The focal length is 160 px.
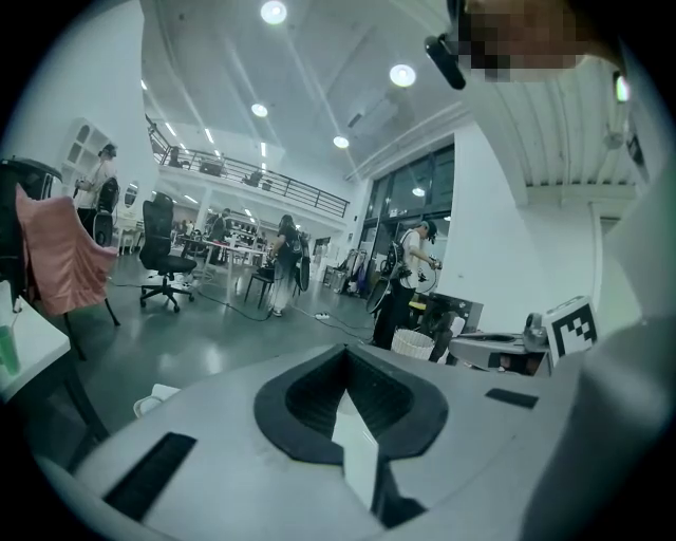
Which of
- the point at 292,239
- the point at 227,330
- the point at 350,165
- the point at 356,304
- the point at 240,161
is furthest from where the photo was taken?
the point at 350,165

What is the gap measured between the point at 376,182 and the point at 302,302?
531.8 centimetres

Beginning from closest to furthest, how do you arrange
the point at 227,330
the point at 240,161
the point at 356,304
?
1. the point at 227,330
2. the point at 356,304
3. the point at 240,161

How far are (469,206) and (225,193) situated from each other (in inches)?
268.11

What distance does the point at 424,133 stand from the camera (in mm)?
3246

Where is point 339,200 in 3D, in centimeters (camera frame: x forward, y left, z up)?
(635.1, 5.5, 284.3)

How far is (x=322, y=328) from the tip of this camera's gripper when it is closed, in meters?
2.091

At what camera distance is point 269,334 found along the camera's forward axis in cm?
150.0

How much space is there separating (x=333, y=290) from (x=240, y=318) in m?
3.578

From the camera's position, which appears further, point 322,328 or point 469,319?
point 322,328

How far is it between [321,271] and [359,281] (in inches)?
80.11

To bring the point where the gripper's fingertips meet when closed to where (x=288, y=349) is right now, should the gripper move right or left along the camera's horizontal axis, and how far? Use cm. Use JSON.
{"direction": "left", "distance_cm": 49.4}

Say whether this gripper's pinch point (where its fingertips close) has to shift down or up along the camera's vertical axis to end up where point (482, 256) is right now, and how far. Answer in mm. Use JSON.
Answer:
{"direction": "up", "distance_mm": 239}

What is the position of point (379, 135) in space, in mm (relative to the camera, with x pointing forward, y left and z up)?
(4079, -1220, 4169)

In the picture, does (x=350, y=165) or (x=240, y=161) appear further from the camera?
(x=350, y=165)

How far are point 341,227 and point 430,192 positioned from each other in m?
3.608

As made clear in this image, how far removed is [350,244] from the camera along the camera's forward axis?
5.700 metres

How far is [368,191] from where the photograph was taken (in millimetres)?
5689

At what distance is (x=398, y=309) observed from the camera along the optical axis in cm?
159.3

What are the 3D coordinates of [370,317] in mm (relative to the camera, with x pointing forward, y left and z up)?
(3008, -574, -971)

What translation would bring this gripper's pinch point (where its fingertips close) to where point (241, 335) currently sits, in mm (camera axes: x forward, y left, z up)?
(1190, 953, -589)

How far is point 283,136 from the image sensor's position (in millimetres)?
4704

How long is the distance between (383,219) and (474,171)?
2.777 metres

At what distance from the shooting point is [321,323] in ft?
7.160

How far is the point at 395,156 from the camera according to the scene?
14.394ft

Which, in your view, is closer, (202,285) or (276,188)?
(202,285)

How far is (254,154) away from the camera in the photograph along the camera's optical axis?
194.19 inches
